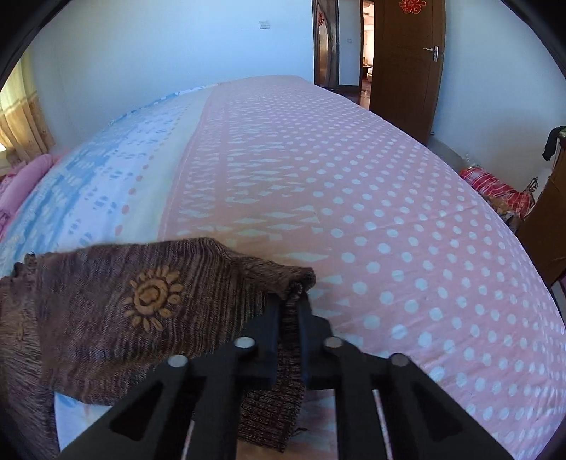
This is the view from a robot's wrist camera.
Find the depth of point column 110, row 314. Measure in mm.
127 mm.
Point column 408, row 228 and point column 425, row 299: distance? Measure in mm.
68 mm.
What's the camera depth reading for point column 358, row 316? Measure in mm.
127 mm.
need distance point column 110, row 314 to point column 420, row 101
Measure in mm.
2323 mm.
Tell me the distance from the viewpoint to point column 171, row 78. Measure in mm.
1303 mm.
